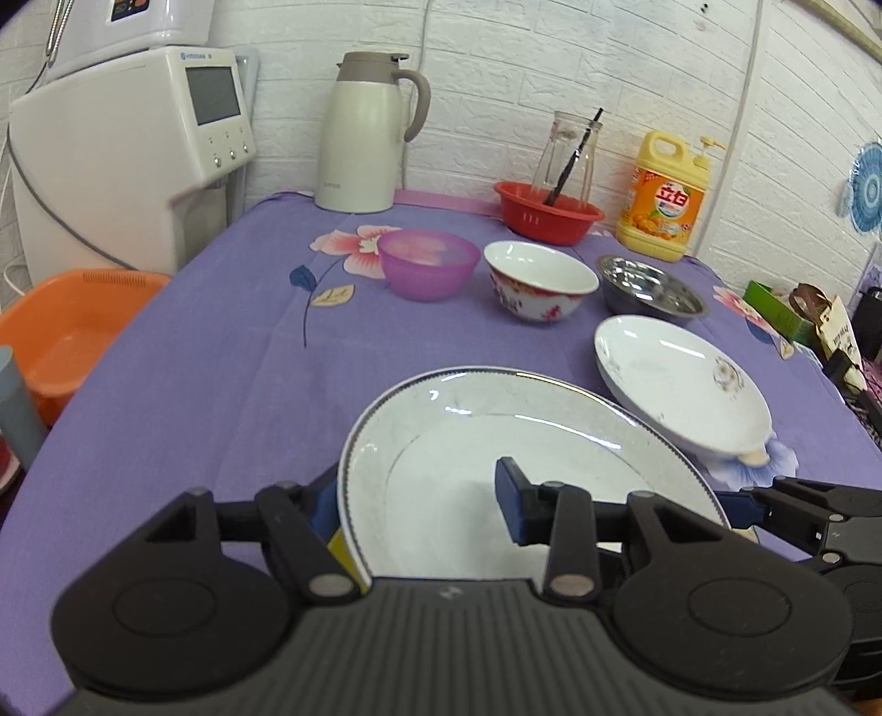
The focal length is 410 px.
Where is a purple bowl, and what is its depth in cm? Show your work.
Pixel: (418, 279)
Endpoints: (379, 261), (473, 270)
Size in the image = √((473 − 379)² + (270 − 261)²) = 94 px
True size ≈ 8.6 cm
Distance from the camera = focal length × true size / size in the image = 410 × 8.6 / 94 = 37.5 cm
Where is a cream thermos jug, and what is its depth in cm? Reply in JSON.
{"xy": [365, 135], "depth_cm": 52.1}
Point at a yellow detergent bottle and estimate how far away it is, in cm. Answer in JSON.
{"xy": [668, 185], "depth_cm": 61.1}
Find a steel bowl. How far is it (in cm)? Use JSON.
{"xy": [635, 279], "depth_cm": 46.7}
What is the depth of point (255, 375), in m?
0.264
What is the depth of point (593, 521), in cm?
8.4
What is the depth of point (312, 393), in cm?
26.1
